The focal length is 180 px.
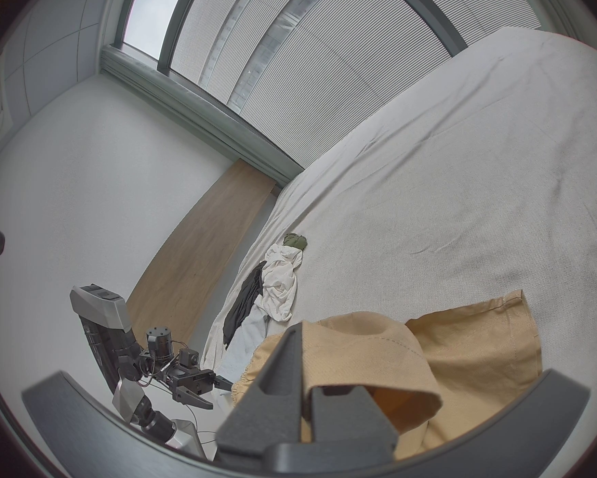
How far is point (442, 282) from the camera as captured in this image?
0.19m

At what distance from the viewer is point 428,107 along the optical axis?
405 mm

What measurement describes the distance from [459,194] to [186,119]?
5.796ft

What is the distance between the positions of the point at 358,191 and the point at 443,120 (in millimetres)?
312

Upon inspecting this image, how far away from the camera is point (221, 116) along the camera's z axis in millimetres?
1099

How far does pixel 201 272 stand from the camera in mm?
961

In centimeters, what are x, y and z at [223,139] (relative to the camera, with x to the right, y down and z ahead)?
(-61.0, -79.0, 123.7)

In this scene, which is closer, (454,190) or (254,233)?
(454,190)

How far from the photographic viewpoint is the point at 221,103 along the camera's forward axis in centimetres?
116.8

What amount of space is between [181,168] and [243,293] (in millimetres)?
1122

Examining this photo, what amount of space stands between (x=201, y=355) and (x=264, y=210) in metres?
1.12

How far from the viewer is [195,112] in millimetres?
1067

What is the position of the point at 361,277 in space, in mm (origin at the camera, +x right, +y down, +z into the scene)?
(117, 72, 315)

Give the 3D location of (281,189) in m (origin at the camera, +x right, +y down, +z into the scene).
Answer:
(-0.156, -0.438, 1.542)

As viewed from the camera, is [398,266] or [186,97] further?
[186,97]

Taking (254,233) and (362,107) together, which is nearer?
(362,107)

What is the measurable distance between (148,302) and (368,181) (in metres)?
1.15

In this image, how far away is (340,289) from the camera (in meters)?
0.34

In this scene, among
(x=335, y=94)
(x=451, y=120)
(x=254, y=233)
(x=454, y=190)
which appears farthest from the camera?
(x=254, y=233)

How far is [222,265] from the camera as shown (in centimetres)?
104.3

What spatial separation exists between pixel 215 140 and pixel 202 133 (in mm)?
138

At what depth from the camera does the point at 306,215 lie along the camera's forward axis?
71.6cm

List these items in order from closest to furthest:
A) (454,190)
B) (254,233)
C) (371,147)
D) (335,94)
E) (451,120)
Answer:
1. (454,190)
2. (451,120)
3. (371,147)
4. (335,94)
5. (254,233)
